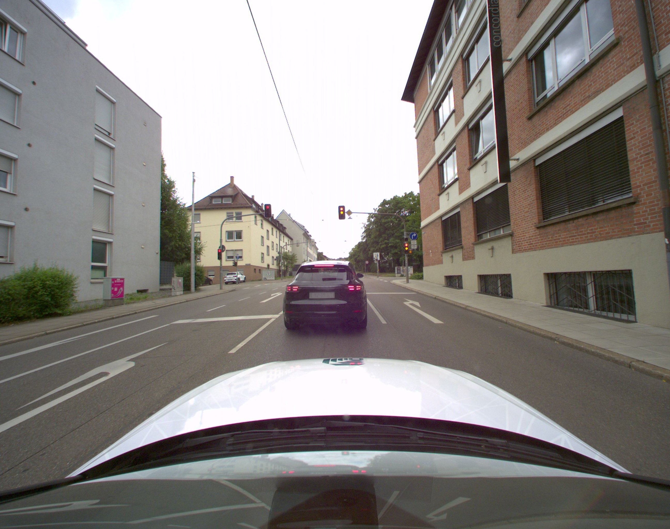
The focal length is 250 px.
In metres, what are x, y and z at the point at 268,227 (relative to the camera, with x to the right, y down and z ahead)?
(-13.38, -6.60, 46.95)

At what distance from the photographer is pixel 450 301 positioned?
978cm

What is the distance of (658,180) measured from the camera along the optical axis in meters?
4.95

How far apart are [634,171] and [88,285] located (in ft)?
68.6

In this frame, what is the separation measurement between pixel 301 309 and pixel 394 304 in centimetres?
520

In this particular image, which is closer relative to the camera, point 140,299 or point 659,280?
point 659,280

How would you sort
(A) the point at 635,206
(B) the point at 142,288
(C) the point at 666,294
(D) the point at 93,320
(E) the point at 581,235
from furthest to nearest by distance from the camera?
(B) the point at 142,288 > (D) the point at 93,320 > (E) the point at 581,235 > (A) the point at 635,206 > (C) the point at 666,294

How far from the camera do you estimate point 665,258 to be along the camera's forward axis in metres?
4.87

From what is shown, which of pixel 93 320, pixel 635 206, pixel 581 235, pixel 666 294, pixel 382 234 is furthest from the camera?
pixel 382 234

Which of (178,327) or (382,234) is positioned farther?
(382,234)

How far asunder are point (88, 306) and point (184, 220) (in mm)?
12952

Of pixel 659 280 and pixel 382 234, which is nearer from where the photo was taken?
pixel 659 280

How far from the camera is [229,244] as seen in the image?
1483 inches

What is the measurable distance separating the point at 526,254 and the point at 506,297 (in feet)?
5.98

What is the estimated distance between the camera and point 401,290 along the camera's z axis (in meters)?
15.5

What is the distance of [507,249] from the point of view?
31.9 feet

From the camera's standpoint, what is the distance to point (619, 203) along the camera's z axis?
574 cm

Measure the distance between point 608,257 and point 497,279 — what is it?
181 inches

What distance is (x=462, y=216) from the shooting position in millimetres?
13240

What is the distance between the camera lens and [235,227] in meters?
37.8

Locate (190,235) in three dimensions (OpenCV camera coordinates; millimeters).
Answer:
(-12107, -2230, 20360)

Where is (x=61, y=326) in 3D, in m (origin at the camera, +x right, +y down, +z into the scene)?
(-8.39, 1.90, 7.56)

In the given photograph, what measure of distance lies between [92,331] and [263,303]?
5252 millimetres
